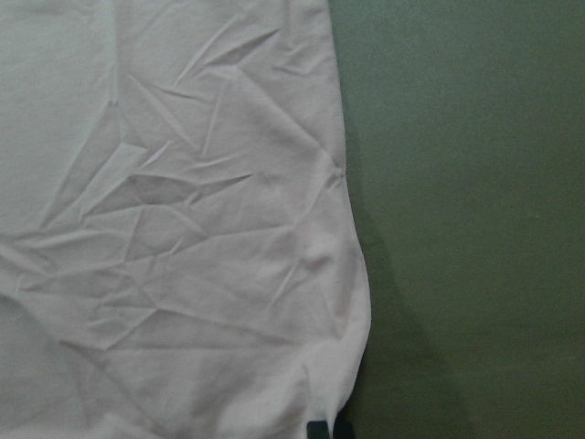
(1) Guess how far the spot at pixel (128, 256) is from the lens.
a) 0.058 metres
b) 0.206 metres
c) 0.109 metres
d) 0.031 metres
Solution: b
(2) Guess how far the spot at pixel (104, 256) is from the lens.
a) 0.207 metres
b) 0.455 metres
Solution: a
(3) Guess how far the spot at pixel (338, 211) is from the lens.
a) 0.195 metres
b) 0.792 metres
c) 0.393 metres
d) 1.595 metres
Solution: a
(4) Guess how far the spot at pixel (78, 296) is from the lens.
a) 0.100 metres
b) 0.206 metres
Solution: b
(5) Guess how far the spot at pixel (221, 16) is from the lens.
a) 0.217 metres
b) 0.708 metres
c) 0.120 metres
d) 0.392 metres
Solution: a
